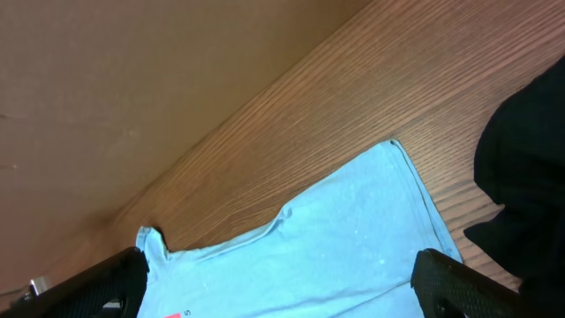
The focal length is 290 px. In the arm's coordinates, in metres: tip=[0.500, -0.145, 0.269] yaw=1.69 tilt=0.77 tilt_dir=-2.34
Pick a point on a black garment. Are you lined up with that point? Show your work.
Black garment: pixel (521, 148)
Where the gripper would land if lowered straight down: (406, 218)
Gap right in the picture ~ 0.107 m
Gap up in the picture ~ 0.070 m
Picture right, in the arm's axes = (cos(yaw), sin(yaw)) = (cos(1.69), sin(1.69)) = (-0.119, 0.993)
Picture up, in the arm's axes = (-sin(yaw), cos(yaw)) = (-0.993, -0.119)
Move = gap right * picture right + gap up * picture up = 0.107 * (-0.119, 0.993) + 0.070 * (-0.993, -0.119) = (-0.082, 0.098) m
Target = tip + move = (0.500, -0.145) + (-0.082, 0.098) = (0.418, -0.047) m
Length of the move = sqrt((-0.082)**2 + 0.098**2) = 0.128 m
Lined up (within 0.02 m)? 0.128 >= 0.02, so no
